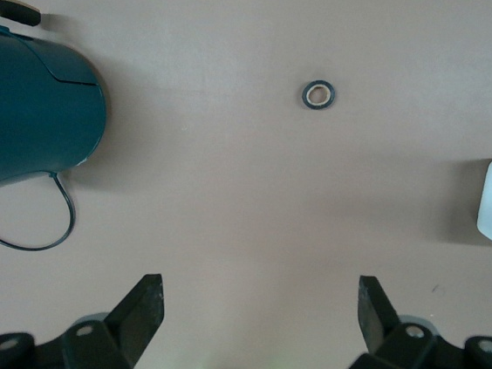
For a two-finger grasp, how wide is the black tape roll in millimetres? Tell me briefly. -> Around 58 mm, I'd say.
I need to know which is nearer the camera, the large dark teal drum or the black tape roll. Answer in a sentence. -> The large dark teal drum is nearer the lens.
